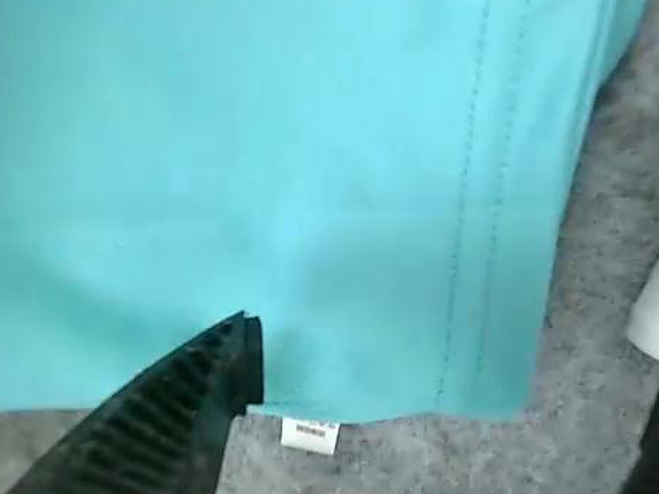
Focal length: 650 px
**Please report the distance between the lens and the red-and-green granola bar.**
I can't see the red-and-green granola bar here.

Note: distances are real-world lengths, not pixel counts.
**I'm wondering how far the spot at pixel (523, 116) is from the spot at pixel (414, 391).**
About 7.1 cm, straight-line.

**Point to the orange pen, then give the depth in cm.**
I can't find the orange pen in this picture.

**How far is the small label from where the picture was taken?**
I'd say 16.7 cm.

